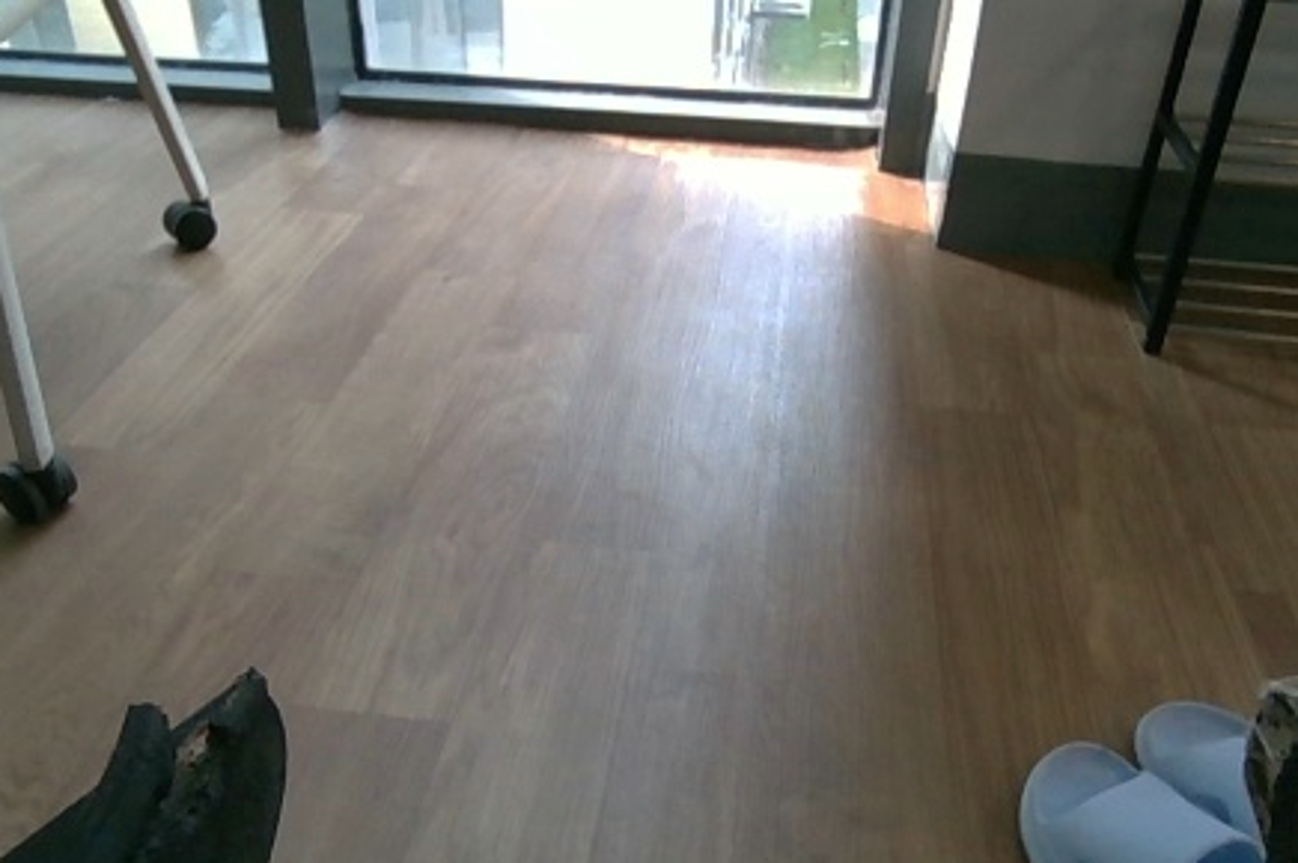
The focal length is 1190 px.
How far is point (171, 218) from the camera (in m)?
1.340
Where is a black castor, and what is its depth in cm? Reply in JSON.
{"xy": [31, 498], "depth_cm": 91.3}
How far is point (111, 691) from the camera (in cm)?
77.9
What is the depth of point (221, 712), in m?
0.089
